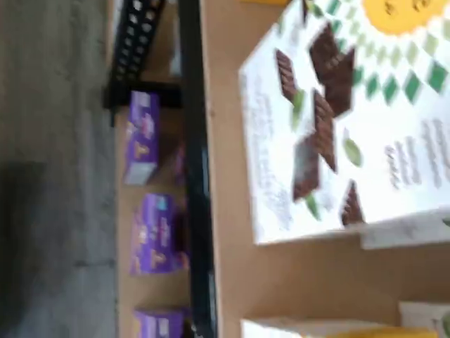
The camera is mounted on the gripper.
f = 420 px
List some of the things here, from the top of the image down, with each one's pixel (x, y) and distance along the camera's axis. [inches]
- white chocolate box: [346, 105], 8.2 in
- purple box: [142, 150], 30.4 in
- purple box: [153, 251], 29.1 in
- white and yellow box: [436, 317], 12.2 in
- purple box: [160, 324], 28.0 in

